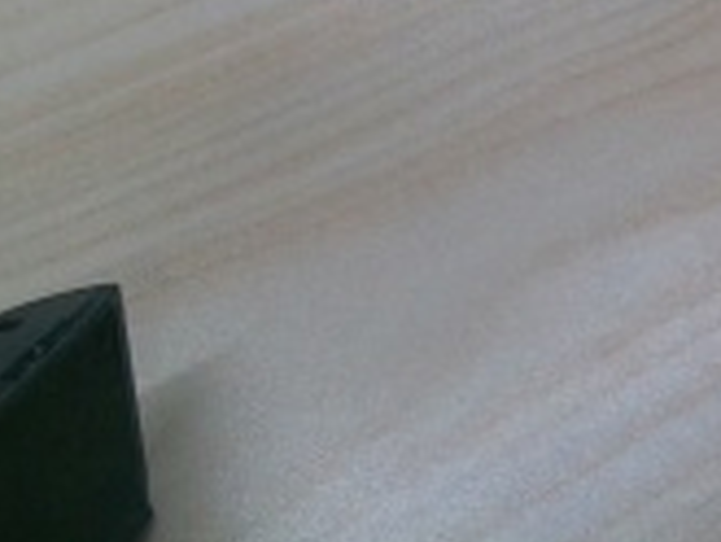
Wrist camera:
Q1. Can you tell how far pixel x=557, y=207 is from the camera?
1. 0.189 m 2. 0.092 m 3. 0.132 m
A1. 3.

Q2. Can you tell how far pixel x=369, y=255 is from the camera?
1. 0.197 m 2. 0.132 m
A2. 2.

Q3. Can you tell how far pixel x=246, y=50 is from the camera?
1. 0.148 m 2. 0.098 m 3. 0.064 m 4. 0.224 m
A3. 1.

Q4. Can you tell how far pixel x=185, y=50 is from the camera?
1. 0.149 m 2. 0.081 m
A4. 1.

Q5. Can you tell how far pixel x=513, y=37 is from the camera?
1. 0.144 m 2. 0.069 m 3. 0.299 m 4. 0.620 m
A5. 1.

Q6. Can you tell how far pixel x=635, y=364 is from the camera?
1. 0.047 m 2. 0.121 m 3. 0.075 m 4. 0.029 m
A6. 2.

